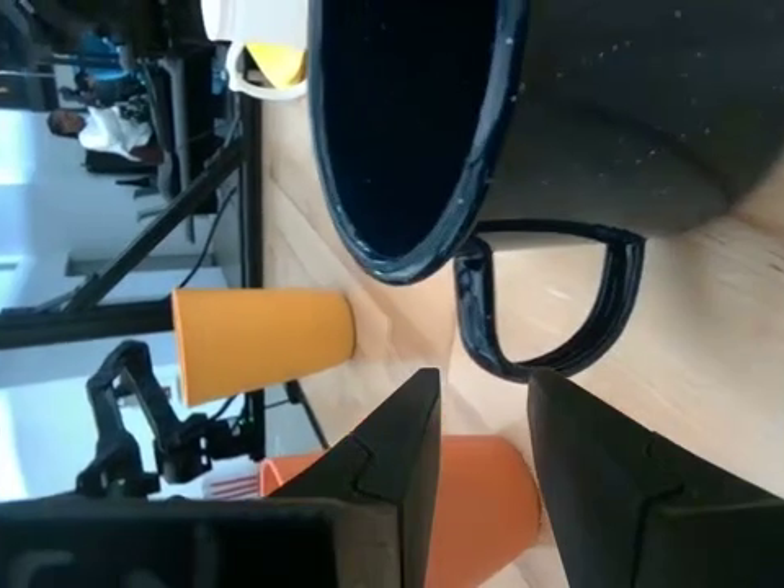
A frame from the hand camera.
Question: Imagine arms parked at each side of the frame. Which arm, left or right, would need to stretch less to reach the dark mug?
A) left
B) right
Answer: B

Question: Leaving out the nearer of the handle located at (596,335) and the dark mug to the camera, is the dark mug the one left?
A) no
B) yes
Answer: A

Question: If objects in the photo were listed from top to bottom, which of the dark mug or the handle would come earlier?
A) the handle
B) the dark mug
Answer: B

